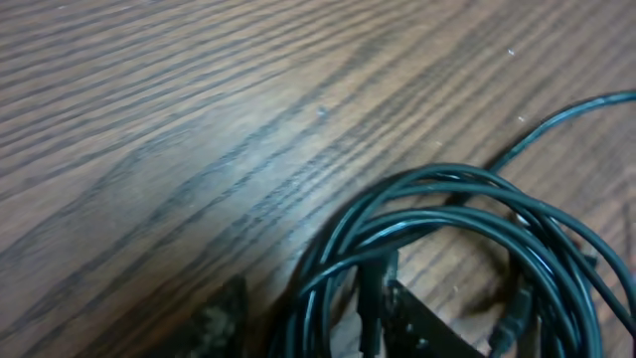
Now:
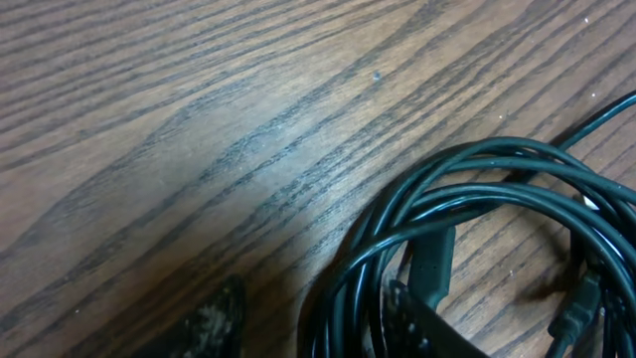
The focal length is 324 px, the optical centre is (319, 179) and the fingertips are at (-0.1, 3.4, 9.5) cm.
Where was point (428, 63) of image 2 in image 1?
[370, 96]
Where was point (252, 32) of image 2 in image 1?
[200, 75]
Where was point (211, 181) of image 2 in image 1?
[162, 221]
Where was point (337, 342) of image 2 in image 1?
out of view
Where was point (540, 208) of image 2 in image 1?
[474, 228]
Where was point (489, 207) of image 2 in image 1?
[428, 230]
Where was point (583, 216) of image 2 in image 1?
[514, 233]
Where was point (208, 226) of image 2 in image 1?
[160, 264]
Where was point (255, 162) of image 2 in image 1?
[206, 200]
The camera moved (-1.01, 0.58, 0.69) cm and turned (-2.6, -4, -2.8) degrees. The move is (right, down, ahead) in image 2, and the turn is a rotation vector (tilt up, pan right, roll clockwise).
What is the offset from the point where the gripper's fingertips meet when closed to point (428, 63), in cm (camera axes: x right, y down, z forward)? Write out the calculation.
Match in image 1: (370, 96)
Lens distortion: small
Corrected for the turn = (370, 96) rotated by (2.6, 4, 2.8) degrees = (399, 82)
Shift in x = 399 - 428 = -29 px
Pixels from centre = 399 - 319 = 80 px
Depth = (focal length × move right - pixels from centre × move ahead) / shift = (324 × (-1.01) - 80 × 0.69) / (-29) = (-327.24 - 55.2) / (-29) = -382.44 / (-29) = 13.2 cm
Right of the camera = (x - centre x) × depth / focal length = (428 - 319) × 13.2 / 324 = 4.4 cm
Down from the camera = (y - centre y) × depth / focal length = (63 - 179) × 13.2 / 324 = -4.7 cm
Offset = (right, down, depth) - fingertips = (4.4, -4.7, 13.2) - (-0.1, 3.4, 9.5) = (4.5, -8.1, 3.7) cm
Between the fingers? no
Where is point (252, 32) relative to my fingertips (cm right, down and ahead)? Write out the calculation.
Match in image 1: (200, 75)
Lens distortion: small
Corrected for the turn = (200, 75) rotated by (2.6, 4, 2.8) degrees = (229, 56)
Shift in y = 56 - 32 = 24 px
Pixels from centre = 56 - 179 = -123 px
Depth = (focal length × move down - pixels from centre × move ahead) / shift = (324 × 0.58 - (-123) × 0.69) / 24 = (187.92 - (-84.87)) / 24 = 272.79 / 24 = 11.4 cm
Right of the camera = (x - centre x) × depth / focal length = (252 - 319) × 11.4 / 324 = -2.4 cm
Down from the camera = (y - centre y) × depth / focal length = (32 - 179) × 11.4 / 324 = -5.2 cm
Offset = (right, down, depth) - fingertips = (-2.4, -5.2, 11.4) - (-0.1, 3.4, 9.5) = (-2.3, -8.6, 1.9) cm
Between the fingers? no
